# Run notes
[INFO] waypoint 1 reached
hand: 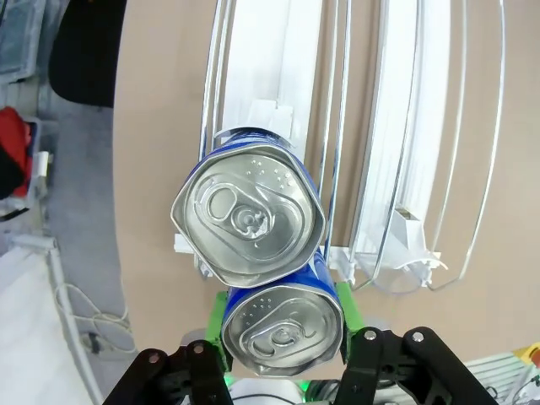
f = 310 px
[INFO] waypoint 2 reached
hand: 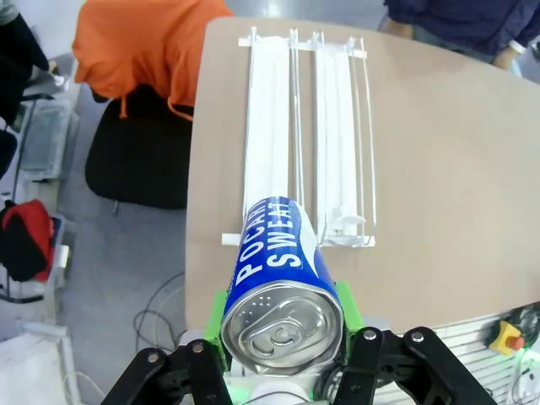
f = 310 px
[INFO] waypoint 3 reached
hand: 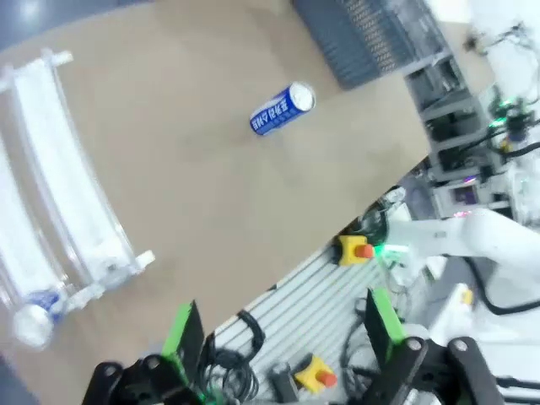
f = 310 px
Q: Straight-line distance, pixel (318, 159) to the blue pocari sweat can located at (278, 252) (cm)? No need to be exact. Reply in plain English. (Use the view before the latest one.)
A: Close to 39 centimetres.
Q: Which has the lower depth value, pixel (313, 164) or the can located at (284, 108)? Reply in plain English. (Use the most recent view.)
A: The can located at (284, 108), by the look of it.
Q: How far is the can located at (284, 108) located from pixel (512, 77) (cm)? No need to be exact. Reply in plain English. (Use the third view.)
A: Roughly 397 centimetres.
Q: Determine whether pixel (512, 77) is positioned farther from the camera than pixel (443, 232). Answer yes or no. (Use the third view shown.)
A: Yes
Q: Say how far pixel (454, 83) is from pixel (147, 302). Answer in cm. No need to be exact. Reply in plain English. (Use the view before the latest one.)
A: The distance is about 141 centimetres.
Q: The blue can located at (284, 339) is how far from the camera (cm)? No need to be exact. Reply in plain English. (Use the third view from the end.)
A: Approximately 11 centimetres.
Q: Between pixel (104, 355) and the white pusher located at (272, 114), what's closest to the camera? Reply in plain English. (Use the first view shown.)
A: I'd say the white pusher located at (272, 114).
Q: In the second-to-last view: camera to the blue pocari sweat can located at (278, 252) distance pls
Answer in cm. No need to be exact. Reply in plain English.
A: 13 centimetres from the camera.
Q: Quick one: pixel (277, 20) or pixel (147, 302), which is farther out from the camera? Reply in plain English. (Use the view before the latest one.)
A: I'd go with pixel (147, 302).
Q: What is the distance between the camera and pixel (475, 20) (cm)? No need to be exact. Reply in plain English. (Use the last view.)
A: 285 centimetres, roughly.
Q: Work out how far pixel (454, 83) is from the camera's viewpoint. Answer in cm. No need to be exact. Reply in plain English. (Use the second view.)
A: Roughly 55 centimetres from the viewpoint.
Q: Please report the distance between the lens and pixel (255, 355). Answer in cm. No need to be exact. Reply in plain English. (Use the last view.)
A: 65 centimetres from the camera.
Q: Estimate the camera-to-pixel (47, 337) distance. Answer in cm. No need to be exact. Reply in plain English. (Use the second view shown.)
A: Maybe 119 centimetres.
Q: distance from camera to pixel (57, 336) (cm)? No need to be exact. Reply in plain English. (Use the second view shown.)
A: About 120 centimetres from the camera.
